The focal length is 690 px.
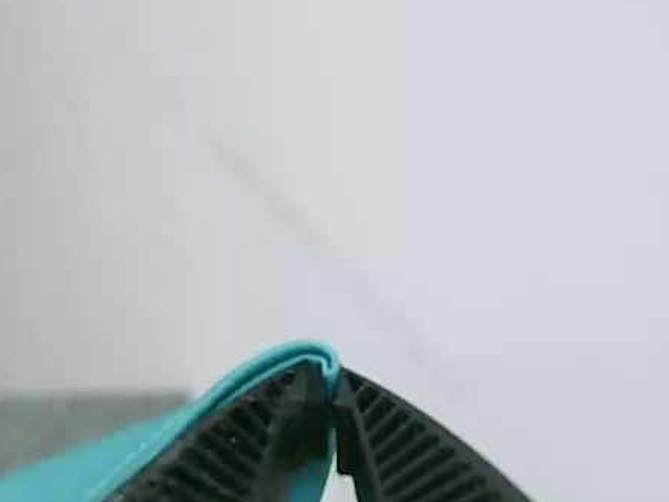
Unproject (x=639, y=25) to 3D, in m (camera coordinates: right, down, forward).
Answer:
(0.163, -0.121, 0.363)

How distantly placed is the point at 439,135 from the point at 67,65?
0.43m

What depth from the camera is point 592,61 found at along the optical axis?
0.38 meters

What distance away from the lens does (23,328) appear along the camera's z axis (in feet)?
2.54

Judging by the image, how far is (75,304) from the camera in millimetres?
709

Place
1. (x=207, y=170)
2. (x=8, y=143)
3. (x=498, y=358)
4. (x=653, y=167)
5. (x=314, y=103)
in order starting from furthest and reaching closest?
1. (x=8, y=143)
2. (x=207, y=170)
3. (x=314, y=103)
4. (x=498, y=358)
5. (x=653, y=167)

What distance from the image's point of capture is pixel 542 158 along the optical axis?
39.9 cm

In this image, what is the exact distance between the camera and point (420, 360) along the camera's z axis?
45.3 cm

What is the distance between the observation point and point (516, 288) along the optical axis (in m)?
0.41

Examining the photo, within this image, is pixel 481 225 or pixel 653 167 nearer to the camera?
pixel 653 167

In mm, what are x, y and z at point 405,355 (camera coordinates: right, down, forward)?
(48, 71, 461)

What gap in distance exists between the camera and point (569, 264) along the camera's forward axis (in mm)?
392

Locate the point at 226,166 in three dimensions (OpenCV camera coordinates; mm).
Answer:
(-87, -69, 565)

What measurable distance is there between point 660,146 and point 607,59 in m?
0.06

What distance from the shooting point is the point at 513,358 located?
0.41 meters

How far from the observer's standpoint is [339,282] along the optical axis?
49.6cm

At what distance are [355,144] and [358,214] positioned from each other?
0.05 meters

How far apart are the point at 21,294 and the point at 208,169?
324mm

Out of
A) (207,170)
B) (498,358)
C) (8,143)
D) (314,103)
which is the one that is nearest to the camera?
(498,358)

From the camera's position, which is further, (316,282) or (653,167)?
(316,282)

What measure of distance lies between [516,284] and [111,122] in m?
0.42

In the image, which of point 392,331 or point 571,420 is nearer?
point 571,420

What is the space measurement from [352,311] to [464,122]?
0.15m
